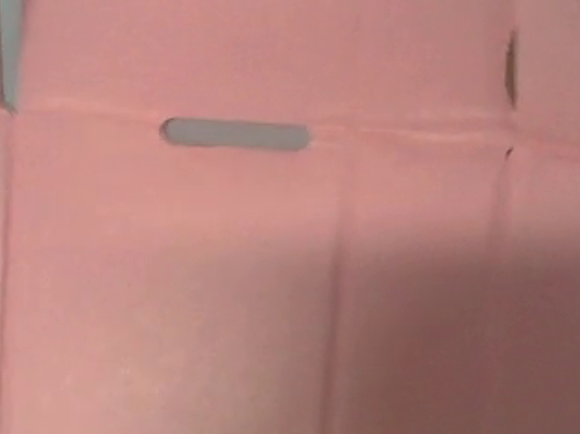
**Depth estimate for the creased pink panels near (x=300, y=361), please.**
0.135 m.

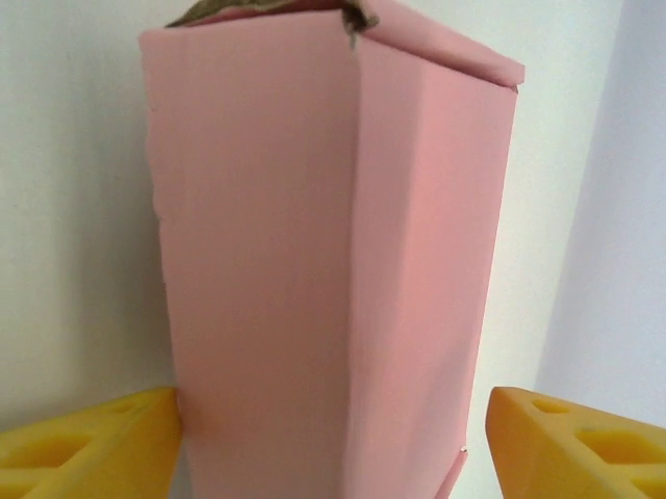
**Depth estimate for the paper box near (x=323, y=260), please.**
0.061 m.

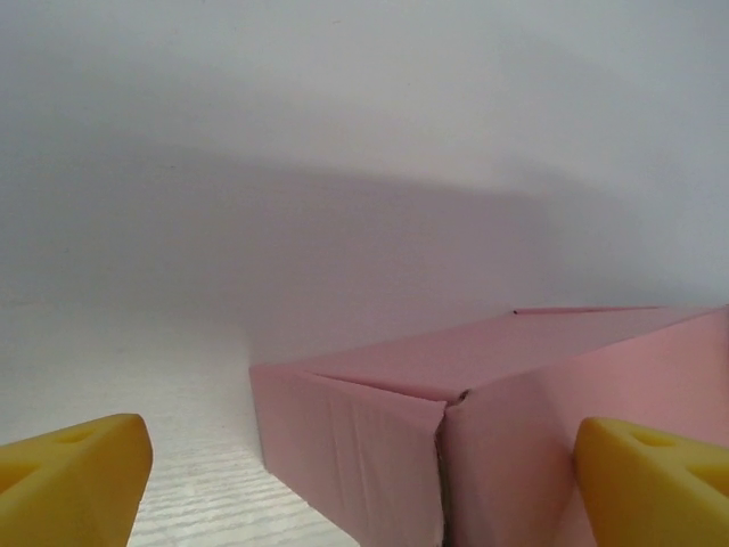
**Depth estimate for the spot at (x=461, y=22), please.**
0.234 m.

